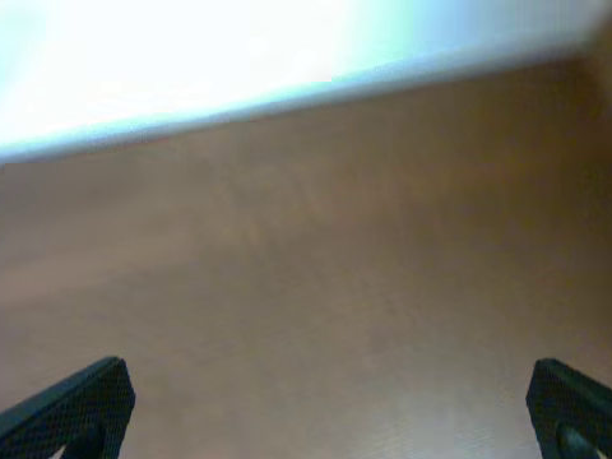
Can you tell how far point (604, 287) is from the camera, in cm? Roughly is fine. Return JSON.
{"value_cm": 40}

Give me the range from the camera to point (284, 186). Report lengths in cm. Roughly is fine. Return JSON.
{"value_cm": 42}

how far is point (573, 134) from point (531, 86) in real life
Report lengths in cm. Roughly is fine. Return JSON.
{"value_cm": 7}

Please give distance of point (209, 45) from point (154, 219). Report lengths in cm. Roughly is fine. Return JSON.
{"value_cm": 17}

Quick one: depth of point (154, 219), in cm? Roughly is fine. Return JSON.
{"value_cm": 41}

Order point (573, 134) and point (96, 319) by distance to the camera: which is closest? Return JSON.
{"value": "point (96, 319)"}

